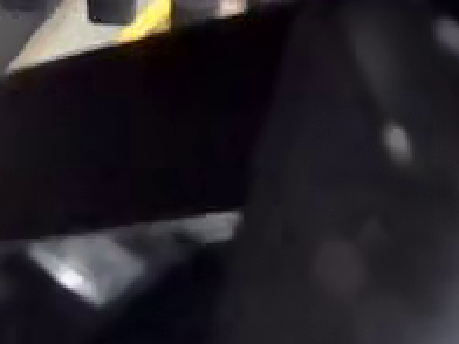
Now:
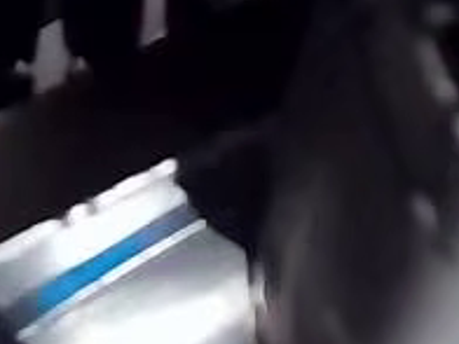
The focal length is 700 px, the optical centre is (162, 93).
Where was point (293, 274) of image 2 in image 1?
on the gripper
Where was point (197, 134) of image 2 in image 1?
moved
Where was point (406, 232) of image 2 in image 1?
on the gripper
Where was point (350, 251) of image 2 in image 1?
on the gripper
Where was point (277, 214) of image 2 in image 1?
on the gripper
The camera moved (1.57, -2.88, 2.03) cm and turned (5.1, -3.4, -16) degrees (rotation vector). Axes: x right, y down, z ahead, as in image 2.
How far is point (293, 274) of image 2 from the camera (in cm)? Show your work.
Match in image 1: it moves with the camera, so can't triangulate
Depth ~ 7.5 cm
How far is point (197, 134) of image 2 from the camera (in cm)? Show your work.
Match in image 1: it moved, so can't triangulate
Depth ~ 7.8 cm
